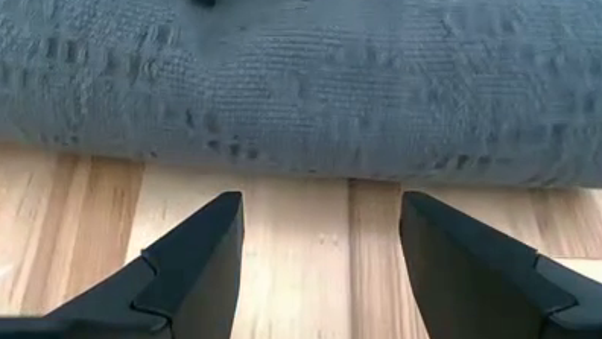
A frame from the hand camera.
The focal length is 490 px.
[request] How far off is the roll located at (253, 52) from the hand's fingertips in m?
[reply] 0.050
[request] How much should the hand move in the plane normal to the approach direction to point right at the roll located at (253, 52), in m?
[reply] left: 0.019, up: 0.029
